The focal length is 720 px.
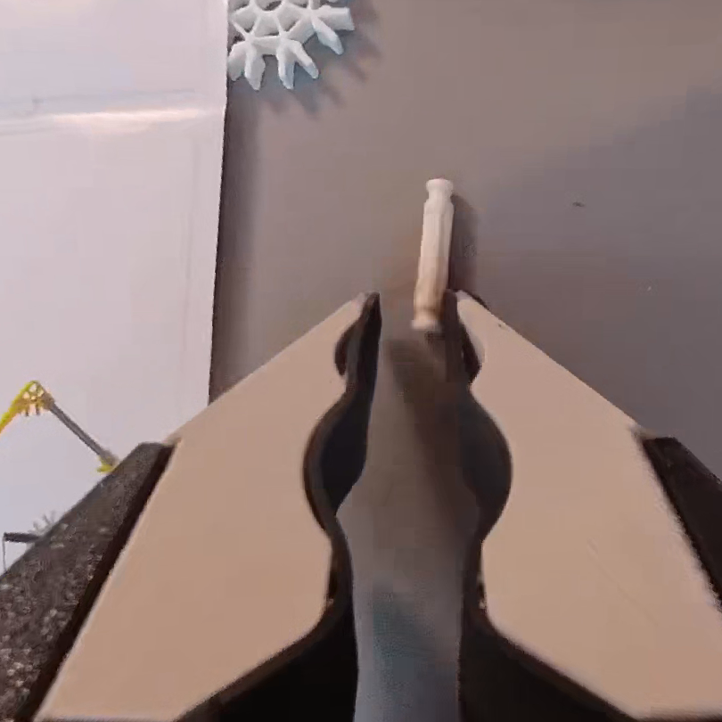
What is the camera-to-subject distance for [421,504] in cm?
15.2

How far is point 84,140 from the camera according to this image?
180 millimetres

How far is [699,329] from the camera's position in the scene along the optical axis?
0.145 meters

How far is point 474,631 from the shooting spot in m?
0.072

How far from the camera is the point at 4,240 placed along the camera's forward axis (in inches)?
7.12

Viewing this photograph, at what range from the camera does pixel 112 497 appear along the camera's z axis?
90 millimetres

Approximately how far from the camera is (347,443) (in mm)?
105

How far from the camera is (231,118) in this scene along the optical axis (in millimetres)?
173

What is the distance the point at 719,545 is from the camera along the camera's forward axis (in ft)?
0.254
